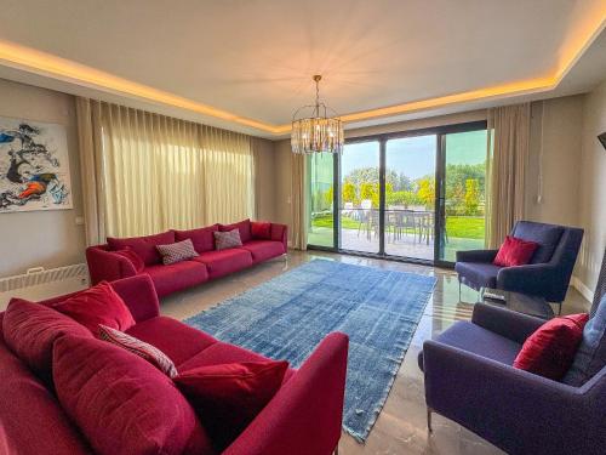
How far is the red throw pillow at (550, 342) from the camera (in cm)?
125.6
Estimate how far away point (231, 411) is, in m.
0.91
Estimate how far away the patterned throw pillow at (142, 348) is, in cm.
113.8
